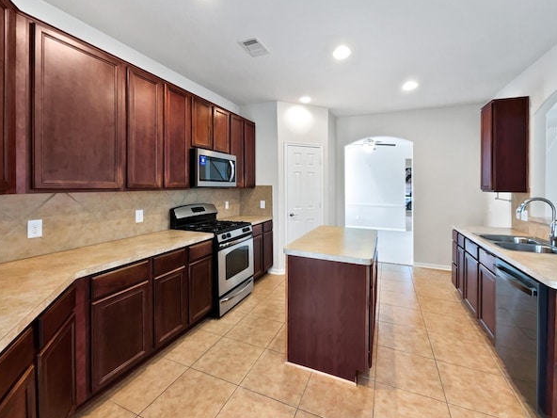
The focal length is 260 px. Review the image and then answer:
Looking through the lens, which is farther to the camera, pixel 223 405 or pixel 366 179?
pixel 366 179

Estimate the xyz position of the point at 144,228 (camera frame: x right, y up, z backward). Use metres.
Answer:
(-1.40, -0.20, -2.75)

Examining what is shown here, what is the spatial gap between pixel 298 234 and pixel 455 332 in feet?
7.96

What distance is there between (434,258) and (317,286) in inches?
140

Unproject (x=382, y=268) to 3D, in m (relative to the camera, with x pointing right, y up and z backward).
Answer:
(1.84, -1.05, -4.61)

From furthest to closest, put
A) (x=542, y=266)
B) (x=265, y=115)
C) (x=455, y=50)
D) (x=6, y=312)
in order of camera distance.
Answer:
(x=265, y=115)
(x=455, y=50)
(x=542, y=266)
(x=6, y=312)

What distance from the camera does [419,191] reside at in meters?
4.56

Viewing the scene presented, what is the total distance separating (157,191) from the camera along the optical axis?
2908 millimetres

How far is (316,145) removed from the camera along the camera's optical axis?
175 inches

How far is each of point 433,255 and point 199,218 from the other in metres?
3.95

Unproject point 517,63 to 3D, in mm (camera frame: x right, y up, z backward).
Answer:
(2638, 1602, -2853)

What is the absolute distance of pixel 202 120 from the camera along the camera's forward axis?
3112 millimetres

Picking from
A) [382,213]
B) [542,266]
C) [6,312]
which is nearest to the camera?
[6,312]

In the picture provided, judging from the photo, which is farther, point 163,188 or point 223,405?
point 163,188

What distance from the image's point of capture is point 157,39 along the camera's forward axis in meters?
2.41

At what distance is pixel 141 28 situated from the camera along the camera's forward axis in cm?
225

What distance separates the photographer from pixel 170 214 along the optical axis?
3081 millimetres

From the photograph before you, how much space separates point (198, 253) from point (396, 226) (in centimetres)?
762

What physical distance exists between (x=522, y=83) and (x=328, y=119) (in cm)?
259

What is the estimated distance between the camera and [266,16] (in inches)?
81.7

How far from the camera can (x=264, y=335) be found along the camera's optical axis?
2545mm

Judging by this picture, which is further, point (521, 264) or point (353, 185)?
point (353, 185)

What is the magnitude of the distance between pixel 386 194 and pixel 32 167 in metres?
8.70
